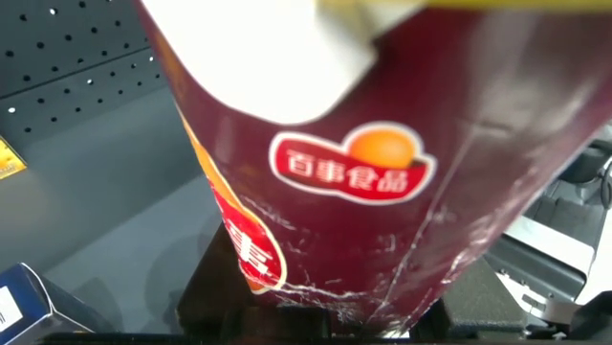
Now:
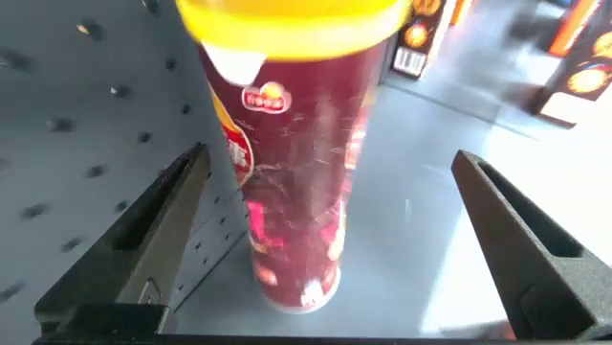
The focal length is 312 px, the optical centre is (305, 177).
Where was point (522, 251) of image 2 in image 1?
on the gripper
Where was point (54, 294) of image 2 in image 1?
on the gripper
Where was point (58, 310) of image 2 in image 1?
on the gripper
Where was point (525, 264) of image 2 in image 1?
on the gripper
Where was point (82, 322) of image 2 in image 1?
on the gripper
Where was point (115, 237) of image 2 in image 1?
on the gripper
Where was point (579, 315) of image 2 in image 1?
on the gripper
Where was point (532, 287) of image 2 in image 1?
on the gripper
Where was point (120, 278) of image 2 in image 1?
on the gripper
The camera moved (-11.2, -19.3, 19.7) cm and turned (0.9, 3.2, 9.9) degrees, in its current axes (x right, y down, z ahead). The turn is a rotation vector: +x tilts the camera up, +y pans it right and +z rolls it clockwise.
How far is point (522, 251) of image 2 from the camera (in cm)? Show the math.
In image 1: it moves with the camera, so can't triangulate
Depth: about 8.3 cm
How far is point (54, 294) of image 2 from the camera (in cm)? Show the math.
In image 1: it moves with the camera, so can't triangulate
Depth: about 6.6 cm
